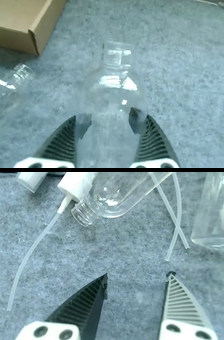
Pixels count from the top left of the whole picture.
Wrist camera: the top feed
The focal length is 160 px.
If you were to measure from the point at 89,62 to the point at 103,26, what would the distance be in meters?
0.068

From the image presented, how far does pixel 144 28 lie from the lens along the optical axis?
0.821ft

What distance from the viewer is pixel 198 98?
0.208 metres

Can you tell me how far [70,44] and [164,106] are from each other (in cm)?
14.5

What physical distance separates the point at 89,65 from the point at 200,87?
153 millimetres

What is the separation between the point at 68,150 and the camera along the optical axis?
3.37 inches

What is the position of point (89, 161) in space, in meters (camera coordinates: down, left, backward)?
(0.061, 0.021, -0.125)

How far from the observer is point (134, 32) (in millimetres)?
243

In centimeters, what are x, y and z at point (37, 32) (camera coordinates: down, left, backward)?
(-5.5, 8.4, -16.9)

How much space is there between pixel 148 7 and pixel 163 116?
0.194 m

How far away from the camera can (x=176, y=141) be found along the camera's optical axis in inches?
6.95

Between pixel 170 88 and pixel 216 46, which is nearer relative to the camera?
pixel 170 88

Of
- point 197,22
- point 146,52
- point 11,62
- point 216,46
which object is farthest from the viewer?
point 197,22

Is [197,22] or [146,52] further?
[197,22]

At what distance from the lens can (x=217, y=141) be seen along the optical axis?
18.6 centimetres

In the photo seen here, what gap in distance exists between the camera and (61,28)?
0.219 metres

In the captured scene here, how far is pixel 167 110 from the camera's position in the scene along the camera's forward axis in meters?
0.191

